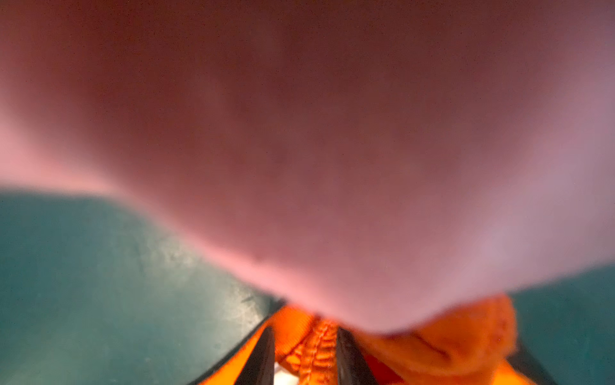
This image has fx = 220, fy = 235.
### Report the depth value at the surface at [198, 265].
3.5 inches

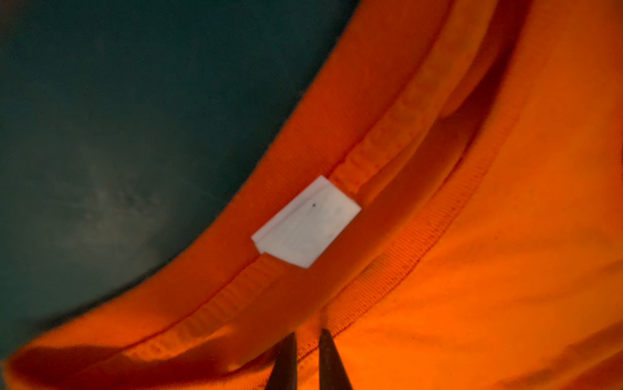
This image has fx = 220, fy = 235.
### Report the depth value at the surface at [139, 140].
2.0 inches

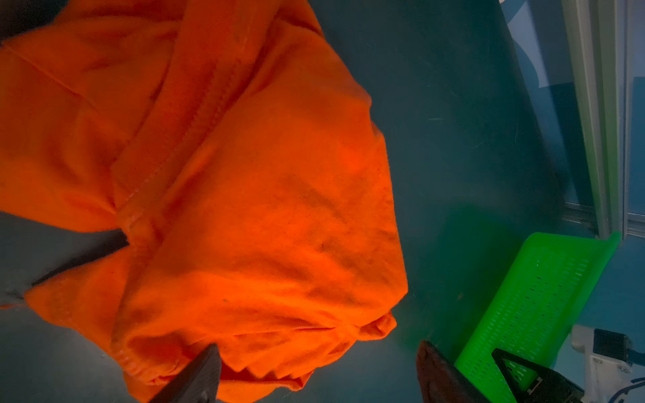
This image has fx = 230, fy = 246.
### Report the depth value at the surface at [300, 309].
5.9 inches

